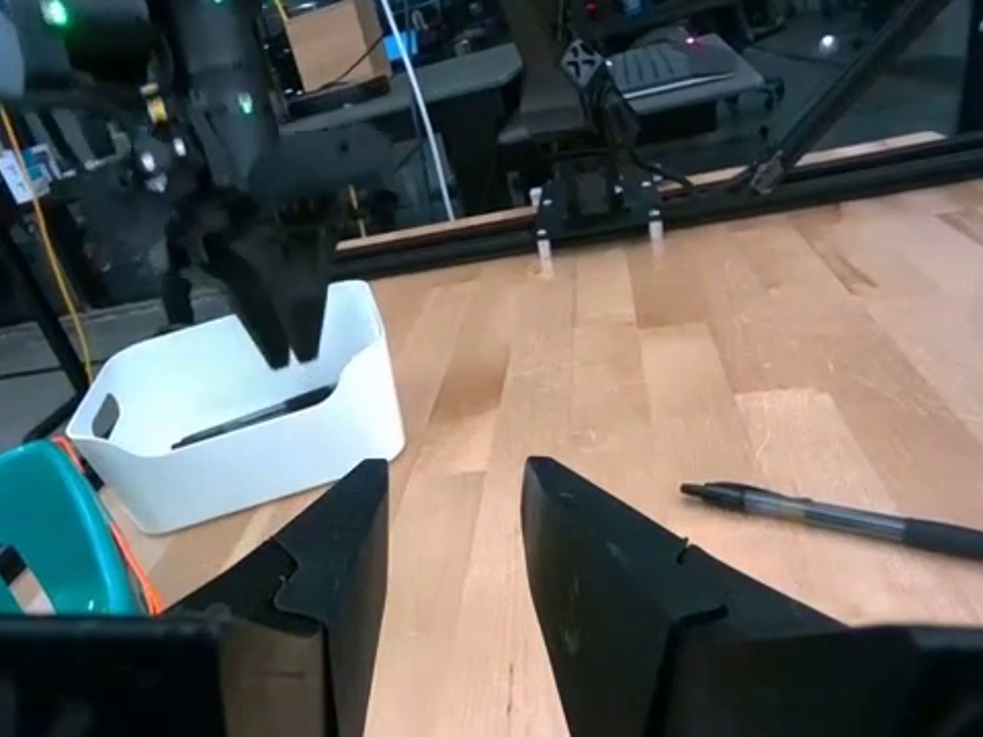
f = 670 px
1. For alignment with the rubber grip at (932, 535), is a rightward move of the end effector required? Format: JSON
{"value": true}
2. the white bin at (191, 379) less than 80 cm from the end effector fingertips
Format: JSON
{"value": true}
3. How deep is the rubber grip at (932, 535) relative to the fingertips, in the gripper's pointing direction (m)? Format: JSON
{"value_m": 0.128}
